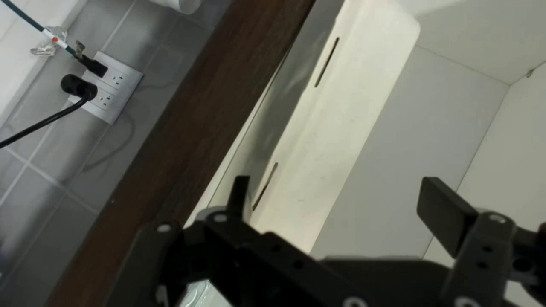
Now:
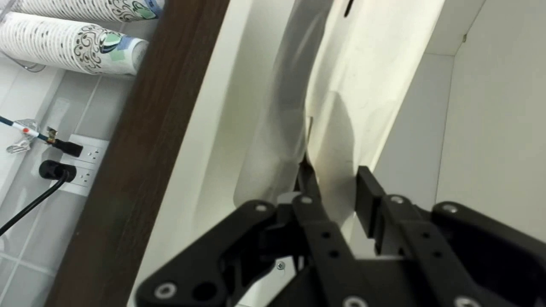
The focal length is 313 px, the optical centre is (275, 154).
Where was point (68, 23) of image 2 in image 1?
out of view
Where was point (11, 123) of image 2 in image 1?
[42, 28]
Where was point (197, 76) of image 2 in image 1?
[265, 75]
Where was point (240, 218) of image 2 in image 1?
on the gripper
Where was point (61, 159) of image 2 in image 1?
[83, 75]
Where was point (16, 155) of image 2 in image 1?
[39, 58]
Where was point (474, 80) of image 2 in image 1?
[523, 122]
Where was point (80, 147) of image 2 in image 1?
[105, 68]
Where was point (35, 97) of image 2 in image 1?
[66, 0]
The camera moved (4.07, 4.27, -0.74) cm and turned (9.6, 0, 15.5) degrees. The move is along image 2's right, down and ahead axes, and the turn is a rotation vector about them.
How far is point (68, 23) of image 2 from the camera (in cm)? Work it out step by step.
Match in image 1: out of view, so can't triangulate
Depth by eye ~ 55.3 cm
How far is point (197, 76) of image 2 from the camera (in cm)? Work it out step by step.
Match in image 1: (265, 75)
Lens distortion: small
With the camera's turn undone = (265, 75) rotated by (-9.6, 0, -15.5) degrees = (252, 134)
Shift in y = 134 - 76 = 58 px
Pixels from centre = 134 - 154 = -20 px
Depth = (focal length * move down - pixels from centre * move ahead) / shift = (313 * 4.27 - (-20) * (-0.74)) / 58 = (1336.51 - 14.8) / 58 = 1321.71 / 58 = 22.8 cm
